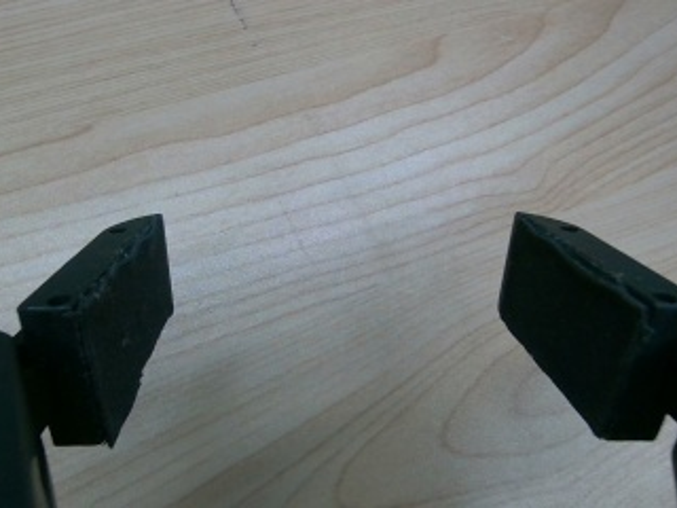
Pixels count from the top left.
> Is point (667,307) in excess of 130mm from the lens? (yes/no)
no
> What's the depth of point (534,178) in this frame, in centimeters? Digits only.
16.0
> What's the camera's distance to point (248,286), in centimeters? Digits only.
12.9
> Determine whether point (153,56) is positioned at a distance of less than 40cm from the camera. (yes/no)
yes
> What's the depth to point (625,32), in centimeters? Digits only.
20.4
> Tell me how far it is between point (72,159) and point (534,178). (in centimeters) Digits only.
15.2
